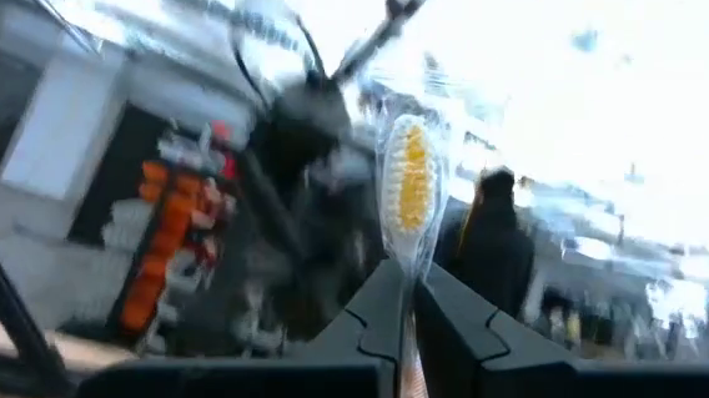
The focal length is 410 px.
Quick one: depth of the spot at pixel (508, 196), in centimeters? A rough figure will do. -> It's 199cm away.
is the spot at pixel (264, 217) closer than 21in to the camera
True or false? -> True
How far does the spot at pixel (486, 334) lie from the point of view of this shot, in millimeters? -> It's 64mm away.
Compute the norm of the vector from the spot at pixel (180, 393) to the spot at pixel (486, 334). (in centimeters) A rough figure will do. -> Estimated: 5cm.
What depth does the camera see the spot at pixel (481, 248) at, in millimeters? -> It's about 1780mm away.
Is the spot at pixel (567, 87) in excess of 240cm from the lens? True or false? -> True
